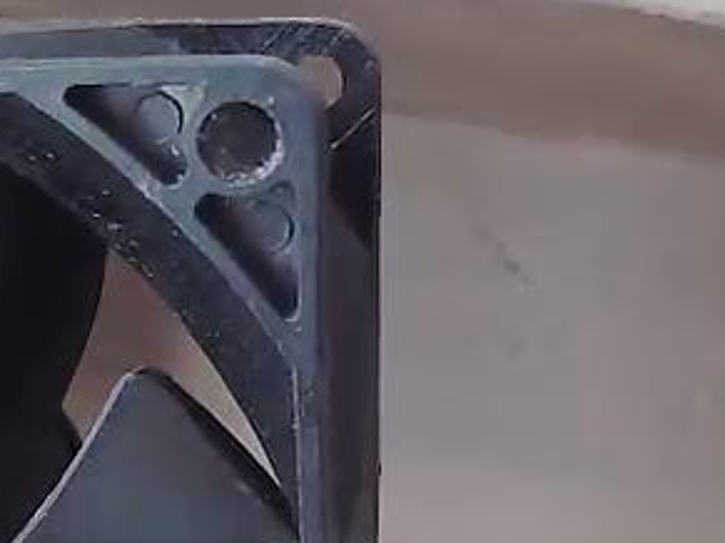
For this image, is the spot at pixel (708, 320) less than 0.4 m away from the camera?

yes

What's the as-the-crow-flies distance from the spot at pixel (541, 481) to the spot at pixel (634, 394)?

around 0.020 m

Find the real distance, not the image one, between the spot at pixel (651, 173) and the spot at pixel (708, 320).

around 0.025 m

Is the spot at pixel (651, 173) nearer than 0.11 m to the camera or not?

no

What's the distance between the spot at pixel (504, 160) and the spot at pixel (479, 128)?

around 0.006 m

